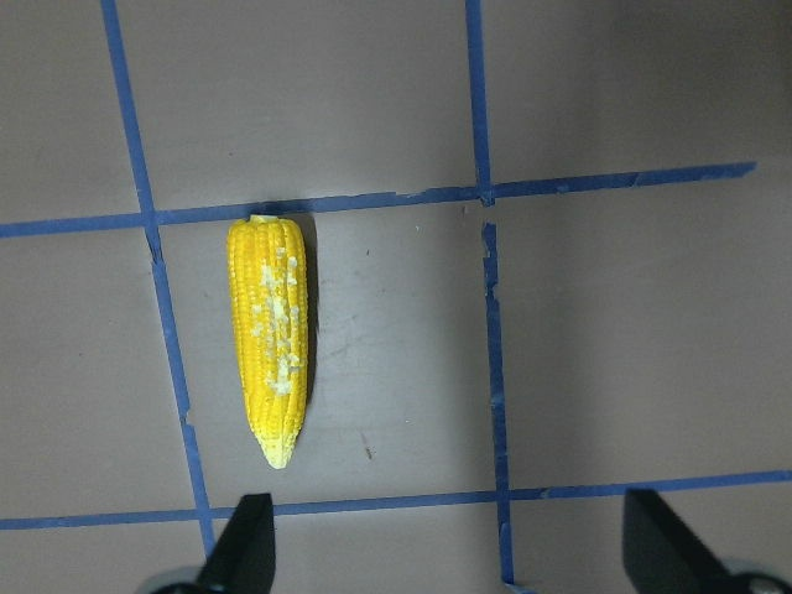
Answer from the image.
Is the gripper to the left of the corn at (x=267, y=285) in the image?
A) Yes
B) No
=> B) No
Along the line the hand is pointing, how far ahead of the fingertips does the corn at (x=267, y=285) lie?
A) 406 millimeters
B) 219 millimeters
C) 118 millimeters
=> B) 219 millimeters
